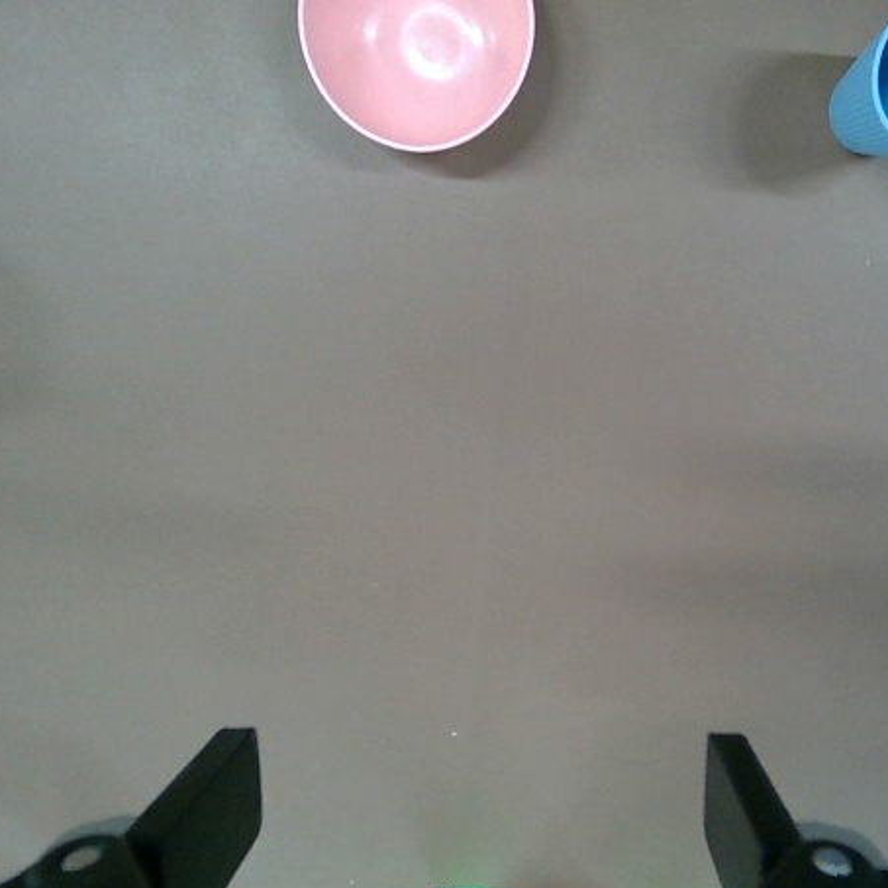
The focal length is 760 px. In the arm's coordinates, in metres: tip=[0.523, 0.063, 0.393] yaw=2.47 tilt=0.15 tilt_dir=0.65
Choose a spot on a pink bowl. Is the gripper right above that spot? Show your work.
Pink bowl: pixel (420, 73)
Where the gripper would land: (538, 417)
Offset right in the image ≈ -0.071 m
Offset up in the image ≈ 0.224 m
Image right, in the arm's axes = (cos(yaw), sin(yaw)) = (cos(2.47), sin(2.47)) = (-0.783, 0.622)
Image up, in the arm's axes = (-sin(yaw), cos(yaw)) = (-0.622, -0.783)
Move = offset right * image right + offset up * image up = -0.071 * (-0.783, 0.622) + 0.224 * (-0.622, -0.783) = (-0.084, -0.220) m
New position = tip + move = (0.523, 0.063) + (-0.084, -0.220) = (0.439, -0.157) m
Distance to move = sqrt((-0.084)^2 + (-0.220)^2) = 0.235 m
Lined up (within 0.02 m)? 0.235 >= 0.02, so no
